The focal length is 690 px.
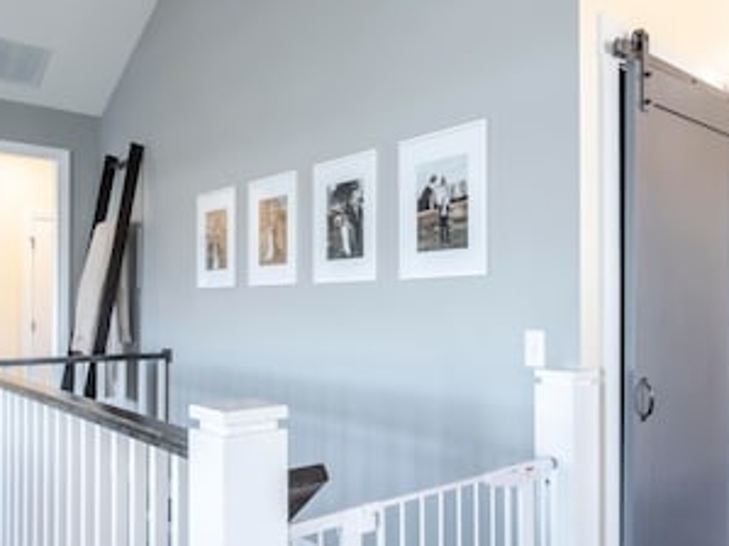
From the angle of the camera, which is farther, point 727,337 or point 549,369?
point 727,337

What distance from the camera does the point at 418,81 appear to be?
273 cm

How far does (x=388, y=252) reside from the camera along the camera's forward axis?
2.84 m

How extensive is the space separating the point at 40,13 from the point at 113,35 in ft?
1.52

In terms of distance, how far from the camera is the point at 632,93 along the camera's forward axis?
2.24 m

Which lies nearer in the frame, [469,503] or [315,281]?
[469,503]

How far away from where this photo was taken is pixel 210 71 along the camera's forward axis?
414 cm

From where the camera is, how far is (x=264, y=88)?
3677mm

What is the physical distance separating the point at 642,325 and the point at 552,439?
0.54 m

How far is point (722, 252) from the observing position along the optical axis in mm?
2630

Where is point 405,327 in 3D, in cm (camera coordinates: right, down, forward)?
(17, 22, 273)

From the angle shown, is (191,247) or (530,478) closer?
(530,478)

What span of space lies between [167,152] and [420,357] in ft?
8.81

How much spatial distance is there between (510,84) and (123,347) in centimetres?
365

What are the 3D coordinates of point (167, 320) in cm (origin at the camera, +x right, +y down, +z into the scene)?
(-128, 32, 456)

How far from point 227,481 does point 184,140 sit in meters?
3.51

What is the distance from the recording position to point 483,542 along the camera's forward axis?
2391mm

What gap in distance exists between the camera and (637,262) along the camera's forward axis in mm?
2219

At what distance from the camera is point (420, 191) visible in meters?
2.67

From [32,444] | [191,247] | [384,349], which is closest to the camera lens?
[32,444]

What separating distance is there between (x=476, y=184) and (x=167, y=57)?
292cm

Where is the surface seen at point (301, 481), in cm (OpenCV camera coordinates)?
(-14, 48, 156)

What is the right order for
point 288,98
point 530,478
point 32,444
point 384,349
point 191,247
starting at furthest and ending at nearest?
point 191,247, point 288,98, point 384,349, point 32,444, point 530,478
